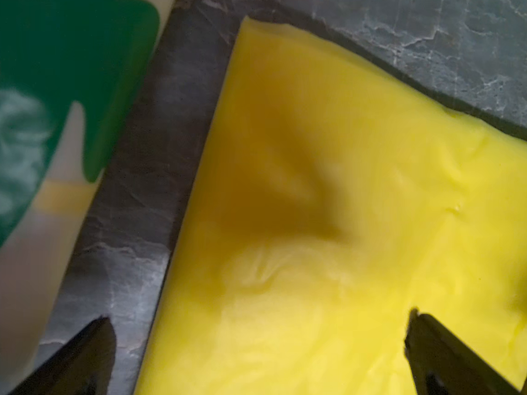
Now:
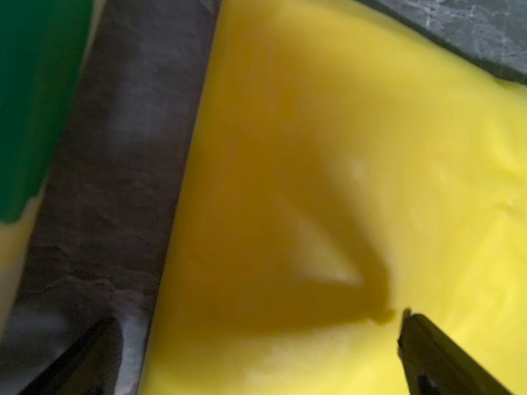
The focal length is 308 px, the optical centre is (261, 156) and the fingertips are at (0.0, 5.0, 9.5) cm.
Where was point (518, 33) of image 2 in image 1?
[468, 73]
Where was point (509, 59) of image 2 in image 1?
[460, 94]
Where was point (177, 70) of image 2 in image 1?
[199, 85]
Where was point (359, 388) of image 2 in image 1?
[330, 356]
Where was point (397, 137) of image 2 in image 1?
[367, 149]
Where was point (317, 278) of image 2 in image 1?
[298, 257]
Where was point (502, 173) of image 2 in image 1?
[450, 182]
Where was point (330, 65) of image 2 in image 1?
[317, 89]
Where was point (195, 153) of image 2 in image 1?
[208, 151]
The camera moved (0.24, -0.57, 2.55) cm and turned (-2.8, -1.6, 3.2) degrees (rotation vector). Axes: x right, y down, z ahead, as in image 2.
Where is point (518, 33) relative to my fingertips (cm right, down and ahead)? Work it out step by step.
Match in image 1: (468, 73)
Lens distortion: small
With the camera's turn undone = (468, 73) rotated by (2.8, 1.6, -3.2) degrees = (479, 43)
Disparity in x = 479 - 518 = -39 px
Pixels from centre = 479 - 261 = 218 px
Depth = (focal length · move right - pixels from centre · move ahead) / disparity = (308 · 0.24 - 218 · 2.55) / (-39) = (73.92 - 555.9) / (-39) = -481.98 / (-39) = 12.4 cm
Right of the camera ≈ 10.4 cm
Down from the camera ≈ -4.7 cm
Offset = (right, down, depth) - fingertips = (10.4, -4.7, 12.4) - (0.0, 5.0, 9.5) = (10.4, -9.7, 2.9) cm
If I closed now, would that point be between the fingertips? no
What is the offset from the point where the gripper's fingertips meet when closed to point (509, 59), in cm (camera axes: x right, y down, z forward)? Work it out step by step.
Match in image 1: (460, 94)
Lens distortion: small
With the camera's turn undone = (460, 94) rotated by (2.8, 1.6, -3.2) degrees = (471, 65)
Disparity in x = 471 - 509 = -38 px
Pixels from centre = 471 - 261 = 210 px
Depth = (focal length · move right - pixels from centre · move ahead) / disparity = (308 · 0.24 - 210 · 2.55) / (-38) = (73.92 - 535.5) / (-38) = -461.58 / (-38) = 12.1 cm
Right of the camera ≈ 9.7 cm
Down from the camera ≈ -3.6 cm
Offset = (right, down, depth) - fingertips = (9.7, -3.6, 12.1) - (0.0, 5.0, 9.5) = (9.7, -8.6, 2.6) cm
If I closed now, would that point be between the fingertips? no
